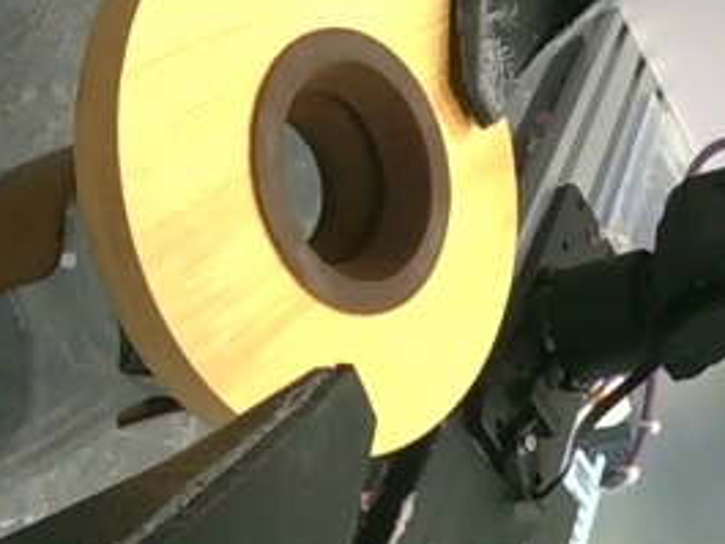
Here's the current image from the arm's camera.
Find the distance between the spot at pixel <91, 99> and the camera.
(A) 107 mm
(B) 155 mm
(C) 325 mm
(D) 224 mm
D

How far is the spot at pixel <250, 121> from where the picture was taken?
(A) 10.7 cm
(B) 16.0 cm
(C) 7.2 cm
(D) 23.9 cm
D

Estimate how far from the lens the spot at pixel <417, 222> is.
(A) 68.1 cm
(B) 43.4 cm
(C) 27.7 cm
C

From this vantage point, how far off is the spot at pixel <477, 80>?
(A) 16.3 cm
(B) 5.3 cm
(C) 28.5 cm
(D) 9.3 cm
C

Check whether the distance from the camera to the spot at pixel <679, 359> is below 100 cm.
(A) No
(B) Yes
B

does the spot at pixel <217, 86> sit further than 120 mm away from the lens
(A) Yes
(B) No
A

